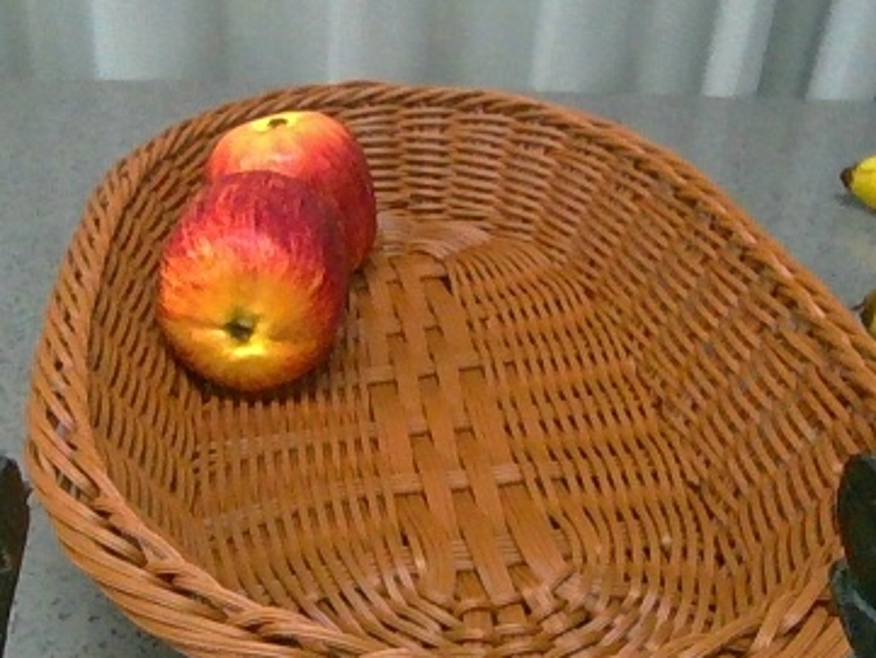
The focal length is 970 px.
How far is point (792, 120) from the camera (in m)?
0.63
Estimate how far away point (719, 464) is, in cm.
30.1
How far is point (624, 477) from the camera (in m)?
0.31
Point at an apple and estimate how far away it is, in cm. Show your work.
Pixel: (251, 265)
Opposite edges: (253, 171), (253, 389)
Span in pixels = 389 - 171 = 218 px
True span ≈ 7.4 cm
Depth = focal length * true span / span in pixels = 970 * 7.4 / 218 = 32.9 cm
